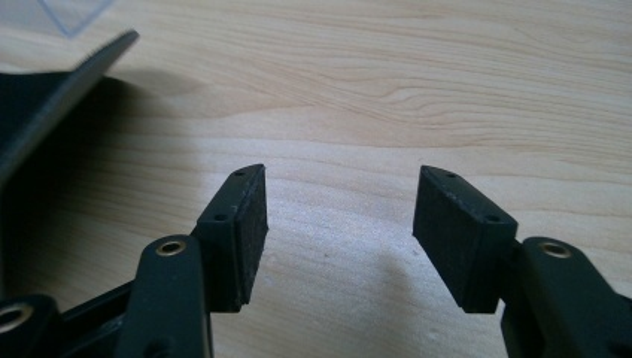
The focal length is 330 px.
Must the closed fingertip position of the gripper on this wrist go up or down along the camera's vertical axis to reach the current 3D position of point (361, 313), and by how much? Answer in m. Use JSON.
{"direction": "down", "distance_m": 0.042}

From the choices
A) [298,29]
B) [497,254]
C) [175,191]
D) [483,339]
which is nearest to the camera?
[497,254]

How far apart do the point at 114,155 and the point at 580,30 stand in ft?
0.888

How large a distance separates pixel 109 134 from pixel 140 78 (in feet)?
0.132

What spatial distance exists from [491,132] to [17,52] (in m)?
0.272

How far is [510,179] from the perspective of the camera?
143 mm

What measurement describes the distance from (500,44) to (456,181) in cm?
14.4

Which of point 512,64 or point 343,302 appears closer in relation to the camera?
point 343,302

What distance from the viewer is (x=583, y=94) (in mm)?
167

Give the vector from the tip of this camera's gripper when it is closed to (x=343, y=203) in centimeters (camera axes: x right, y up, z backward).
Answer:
(0.3, -0.4, -2.6)

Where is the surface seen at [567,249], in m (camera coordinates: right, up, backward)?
(0.051, -0.015, -0.066)

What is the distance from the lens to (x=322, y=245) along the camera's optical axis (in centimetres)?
12.9

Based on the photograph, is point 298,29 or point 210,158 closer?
point 210,158

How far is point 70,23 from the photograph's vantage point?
7.73 inches

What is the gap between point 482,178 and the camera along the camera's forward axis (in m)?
0.144

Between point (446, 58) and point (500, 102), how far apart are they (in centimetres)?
3.9

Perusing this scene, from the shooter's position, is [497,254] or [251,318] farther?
[251,318]

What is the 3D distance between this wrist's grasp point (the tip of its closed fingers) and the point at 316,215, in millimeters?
27

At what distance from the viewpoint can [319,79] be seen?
177 millimetres

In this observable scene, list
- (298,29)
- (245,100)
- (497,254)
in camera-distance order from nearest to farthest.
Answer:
(497,254) < (245,100) < (298,29)

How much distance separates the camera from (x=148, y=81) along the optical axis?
179 millimetres

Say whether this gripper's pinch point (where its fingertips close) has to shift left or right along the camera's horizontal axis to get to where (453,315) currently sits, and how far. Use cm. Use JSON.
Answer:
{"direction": "right", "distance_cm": 4.1}

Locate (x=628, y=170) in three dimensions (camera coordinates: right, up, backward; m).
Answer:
(0.140, 0.004, -0.144)

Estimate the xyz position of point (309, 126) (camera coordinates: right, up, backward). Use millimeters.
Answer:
(-3, 26, -161)

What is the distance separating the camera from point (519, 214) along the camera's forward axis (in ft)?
0.442

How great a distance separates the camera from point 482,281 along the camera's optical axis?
0.074 metres

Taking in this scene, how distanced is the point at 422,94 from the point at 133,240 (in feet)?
0.501
